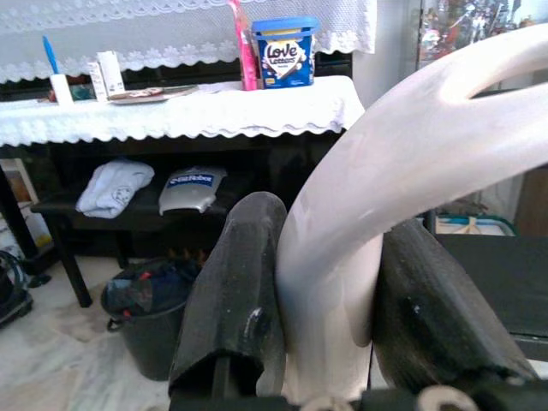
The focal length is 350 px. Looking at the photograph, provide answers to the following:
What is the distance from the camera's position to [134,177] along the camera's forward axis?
1.079 meters

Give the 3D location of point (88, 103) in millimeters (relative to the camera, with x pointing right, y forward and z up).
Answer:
(-604, 1124, 318)

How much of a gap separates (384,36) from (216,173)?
687mm

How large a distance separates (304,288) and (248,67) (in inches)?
36.74

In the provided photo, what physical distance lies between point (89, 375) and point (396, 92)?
4.003 feet

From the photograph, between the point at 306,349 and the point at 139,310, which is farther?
the point at 139,310

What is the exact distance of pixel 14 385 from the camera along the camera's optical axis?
101.5 cm

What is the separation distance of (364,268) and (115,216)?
42.07 inches

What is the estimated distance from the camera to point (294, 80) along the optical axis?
3.065 ft

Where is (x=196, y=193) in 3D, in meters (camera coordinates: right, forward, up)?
(-0.220, 0.982, 0.023)

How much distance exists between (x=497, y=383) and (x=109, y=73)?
1.245 metres

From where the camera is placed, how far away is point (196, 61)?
3.734 ft

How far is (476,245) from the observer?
831mm

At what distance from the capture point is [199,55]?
112.9cm

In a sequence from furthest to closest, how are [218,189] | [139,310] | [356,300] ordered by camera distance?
[218,189], [139,310], [356,300]

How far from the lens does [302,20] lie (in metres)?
0.872

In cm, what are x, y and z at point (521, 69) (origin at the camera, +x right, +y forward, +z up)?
(5.4, 7.5, 2.8)

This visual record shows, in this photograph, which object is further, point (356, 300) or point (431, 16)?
point (431, 16)

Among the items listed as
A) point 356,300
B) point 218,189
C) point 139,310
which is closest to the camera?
point 356,300

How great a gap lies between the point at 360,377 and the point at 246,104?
34.75 inches

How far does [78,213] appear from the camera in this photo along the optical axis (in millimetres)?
1078

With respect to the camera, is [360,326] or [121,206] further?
[121,206]

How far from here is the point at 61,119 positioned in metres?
1.041
